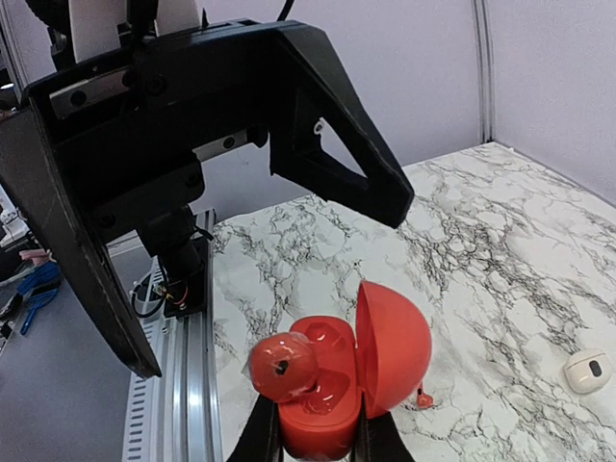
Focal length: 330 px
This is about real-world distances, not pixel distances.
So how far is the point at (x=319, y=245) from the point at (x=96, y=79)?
456 millimetres.
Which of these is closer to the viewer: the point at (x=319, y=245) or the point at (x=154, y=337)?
The point at (x=154, y=337).
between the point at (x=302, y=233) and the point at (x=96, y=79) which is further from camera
The point at (x=302, y=233).
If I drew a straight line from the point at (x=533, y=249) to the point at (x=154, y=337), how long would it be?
564 millimetres.
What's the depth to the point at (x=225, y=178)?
711 millimetres.
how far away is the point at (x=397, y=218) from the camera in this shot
99 millimetres.
